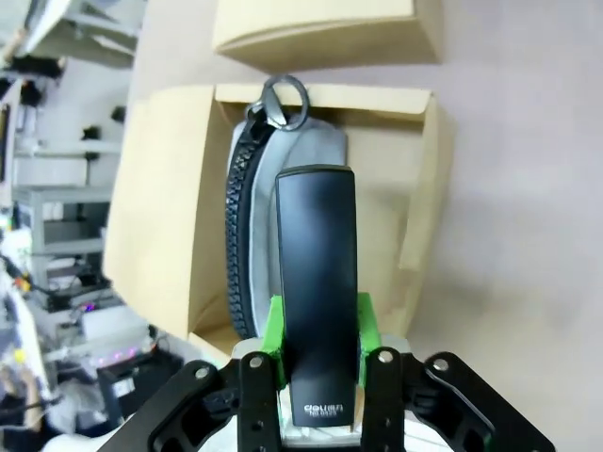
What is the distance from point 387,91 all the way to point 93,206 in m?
2.304

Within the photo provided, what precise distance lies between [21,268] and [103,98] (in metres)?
1.545

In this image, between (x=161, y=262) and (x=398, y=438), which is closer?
(x=398, y=438)

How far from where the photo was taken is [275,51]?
268 millimetres

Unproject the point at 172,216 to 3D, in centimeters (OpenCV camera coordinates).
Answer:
(-12.2, -1.5, 31.1)

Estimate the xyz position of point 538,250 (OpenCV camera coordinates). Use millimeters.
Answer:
(183, 14, 223)

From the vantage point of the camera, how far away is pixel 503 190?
23.5cm

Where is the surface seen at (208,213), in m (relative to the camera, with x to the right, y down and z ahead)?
(-0.084, -0.017, 0.303)

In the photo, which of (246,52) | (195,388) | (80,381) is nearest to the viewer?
(195,388)

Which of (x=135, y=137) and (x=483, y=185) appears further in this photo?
(x=135, y=137)

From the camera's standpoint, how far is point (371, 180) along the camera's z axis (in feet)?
0.961

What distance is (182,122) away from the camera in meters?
0.297

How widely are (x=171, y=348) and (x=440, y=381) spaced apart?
220.9 centimetres

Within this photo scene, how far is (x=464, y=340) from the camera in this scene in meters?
0.258

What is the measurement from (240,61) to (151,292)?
252 millimetres

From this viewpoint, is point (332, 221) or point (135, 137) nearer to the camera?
point (332, 221)

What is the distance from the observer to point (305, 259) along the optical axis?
0.395 ft

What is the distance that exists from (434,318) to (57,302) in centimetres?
187.1

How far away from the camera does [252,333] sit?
268 millimetres

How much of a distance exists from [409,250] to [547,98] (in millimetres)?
171

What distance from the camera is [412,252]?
0.207 metres

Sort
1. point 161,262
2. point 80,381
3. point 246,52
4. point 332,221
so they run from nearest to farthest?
point 332,221 → point 246,52 → point 161,262 → point 80,381

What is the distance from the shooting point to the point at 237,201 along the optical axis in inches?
9.77
